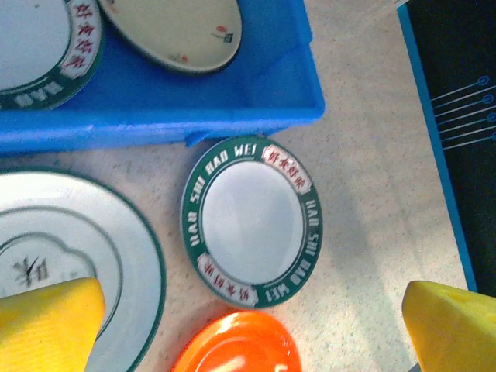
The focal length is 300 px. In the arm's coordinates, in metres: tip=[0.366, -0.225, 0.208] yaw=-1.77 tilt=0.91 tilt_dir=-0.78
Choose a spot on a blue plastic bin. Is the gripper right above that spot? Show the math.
Blue plastic bin: at (133, 104)
Where the gripper would land: (117, 274)
Error right in the image ≈ -0.004 m
Error up in the image ≈ 0.149 m
Image right, in the arm's axes = (cos(yaw), sin(yaw)) = (cos(-1.77), sin(-1.77)) = (-0.198, -0.980)
Image up, in the arm's axes = (-sin(yaw), cos(yaw)) = (0.980, -0.198)
Move = error right × image right + error up × image up = -0.004 × (-0.198, -0.980) + 0.149 × (0.980, -0.198) = (0.147, -0.026) m
New position = tip + move = (0.366, -0.225) + (0.147, -0.026) = (0.513, -0.251) m
Length of the move = √(0.147² + (-0.026)²) = 0.149 m
Lined up (within 0.02 m)? 0.149 ≥ 0.02, so no
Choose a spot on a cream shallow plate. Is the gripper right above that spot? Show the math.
Cream shallow plate: at (191, 36)
Where the gripper would land: (117, 274)
Error right in the image ≈ 0.042 m
Error up in the image ≈ 0.235 m
Image right, in the arm's axes = (cos(yaw), sin(yaw)) = (cos(-1.77), sin(-1.77)) = (-0.198, -0.980)
Image up, in the arm's axes = (-sin(yaw), cos(yaw)) = (0.980, -0.198)
Move = error right × image right + error up × image up = 0.042 × (-0.198, -0.980) + 0.235 × (0.980, -0.198) = (0.222, -0.088) m
New position = tip + move = (0.366, -0.225) + (0.222, -0.088) = (0.588, -0.313) m
Length of the move = √(0.222² + (-0.088)²) = 0.239 m
Lined up (within 0.02 m)? 0.239 ≥ 0.02, so no
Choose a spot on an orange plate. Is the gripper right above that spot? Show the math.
Orange plate: at (246, 341)
Where the gripper would land: (117, 274)
Error right in the image ≈ 0.128 m
Error up in the image ≈ -0.066 m
Image right, in the arm's axes = (cos(yaw), sin(yaw)) = (cos(-1.77), sin(-1.77)) = (-0.198, -0.980)
Image up, in the arm's axes = (-sin(yaw), cos(yaw)) = (0.980, -0.198)
Move = error right × image right + error up × image up = 0.128 × (-0.198, -0.980) + (-0.066) × (0.980, -0.198) = (-0.090, -0.112) m
New position = tip + move = (0.366, -0.225) + (-0.090, -0.112) = (0.276, -0.337) m
Length of the move = √((-0.090)² + (-0.112)²) = 0.144 m
Lined up (within 0.02 m)? 0.144 ≥ 0.02, so no
